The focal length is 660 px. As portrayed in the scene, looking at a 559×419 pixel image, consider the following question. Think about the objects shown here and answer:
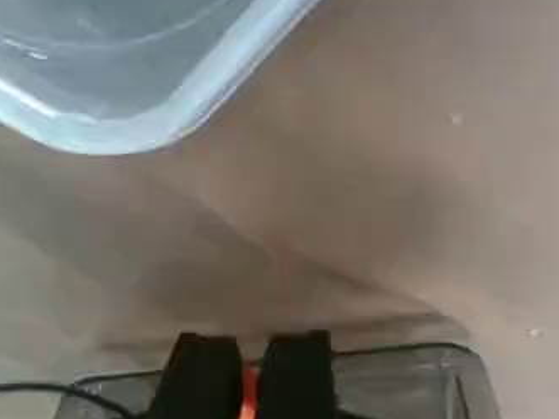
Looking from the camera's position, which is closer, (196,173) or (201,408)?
(201,408)

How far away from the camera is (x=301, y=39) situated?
13.9 centimetres

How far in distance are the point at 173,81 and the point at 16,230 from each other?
0.216 feet

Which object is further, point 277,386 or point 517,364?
point 517,364

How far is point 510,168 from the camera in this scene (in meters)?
0.16

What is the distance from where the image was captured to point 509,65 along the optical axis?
14.2cm

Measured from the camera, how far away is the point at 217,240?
0.18 meters

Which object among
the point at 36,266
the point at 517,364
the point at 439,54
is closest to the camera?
the point at 439,54

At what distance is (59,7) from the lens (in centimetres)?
13.5

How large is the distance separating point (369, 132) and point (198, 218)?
51mm

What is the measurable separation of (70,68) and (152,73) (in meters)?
0.02

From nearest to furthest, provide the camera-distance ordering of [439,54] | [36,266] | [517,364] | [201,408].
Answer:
[201,408]
[439,54]
[36,266]
[517,364]

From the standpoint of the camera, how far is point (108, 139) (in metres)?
0.15

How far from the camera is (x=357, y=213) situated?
171mm

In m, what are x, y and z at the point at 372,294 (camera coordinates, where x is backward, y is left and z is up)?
(-0.191, -0.027, -0.024)

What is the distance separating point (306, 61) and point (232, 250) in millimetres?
61

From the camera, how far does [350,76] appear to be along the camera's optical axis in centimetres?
14.5

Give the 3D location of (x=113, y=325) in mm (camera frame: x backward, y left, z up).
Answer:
(-201, 50, -35)

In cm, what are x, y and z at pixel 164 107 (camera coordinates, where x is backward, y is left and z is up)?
(-14.9, 2.6, 2.3)

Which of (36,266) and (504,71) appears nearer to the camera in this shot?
(504,71)

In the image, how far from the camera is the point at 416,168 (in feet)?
0.53

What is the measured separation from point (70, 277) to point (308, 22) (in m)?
0.10

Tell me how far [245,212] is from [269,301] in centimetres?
3.5
